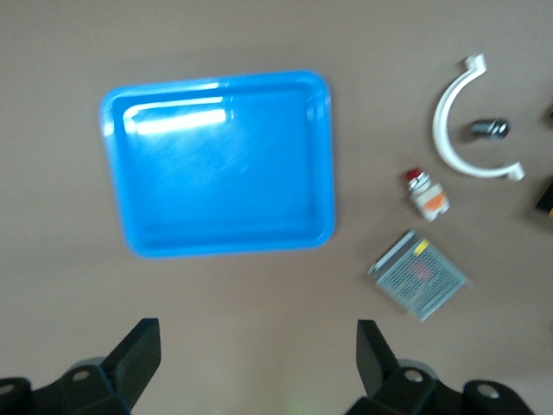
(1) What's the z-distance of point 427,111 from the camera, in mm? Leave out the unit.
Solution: 510
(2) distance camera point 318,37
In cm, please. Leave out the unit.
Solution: 48.7
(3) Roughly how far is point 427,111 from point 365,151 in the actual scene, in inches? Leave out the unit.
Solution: 4.4
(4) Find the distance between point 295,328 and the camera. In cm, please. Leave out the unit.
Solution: 60.7
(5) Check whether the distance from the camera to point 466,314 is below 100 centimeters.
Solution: Yes.
